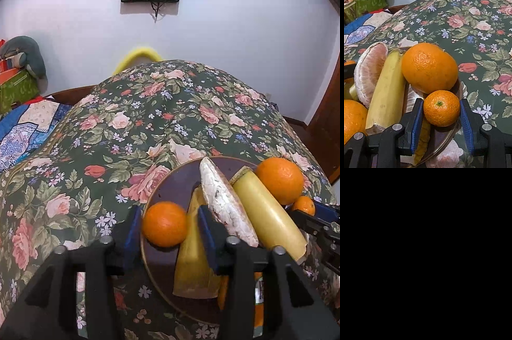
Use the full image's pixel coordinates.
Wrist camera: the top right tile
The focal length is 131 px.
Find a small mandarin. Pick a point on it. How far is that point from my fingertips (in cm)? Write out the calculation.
Where the fingertips would meet: pixel (441, 107), depth ≈ 12.9 cm
Small mandarin: pixel (441, 108), depth ≈ 10.7 cm
Forward = object depth - fingertip depth = 10.7 - 12.9 = -2.2 cm
Right of the fingertips ≈ 0.0 cm
Down from the fingertips ≈ -0.5 cm
Total distance = sqrt(forward^2 + right^2 + down^2) = sqrt((-2.2)^2 + 0.0^2 + (-0.5)^2) = 2.3 cm
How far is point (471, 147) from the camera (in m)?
0.063
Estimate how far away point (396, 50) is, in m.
0.162
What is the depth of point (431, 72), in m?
0.122
